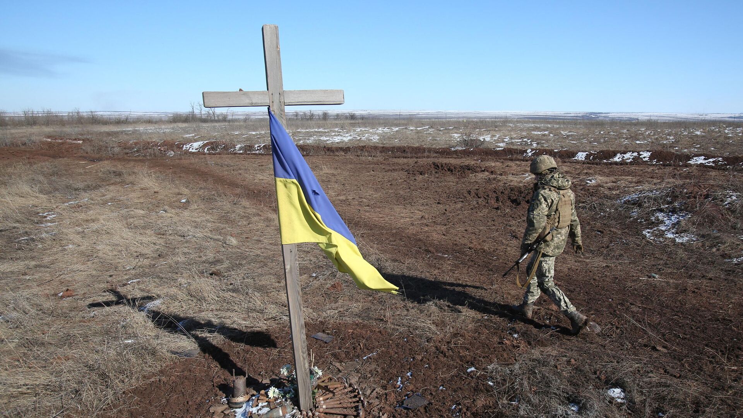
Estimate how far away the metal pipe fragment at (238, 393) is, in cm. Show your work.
Edges: (243, 376), (237, 408)
Physical size: about 26.1 cm
Apparent size = sqrt((243 - 237)^2 + (408 - 376)^2) = 33 px
Focal length: about 420 px
Depth = focal length * physical size / apparent size = 420 * 26.1 / 33 = 332.2 cm
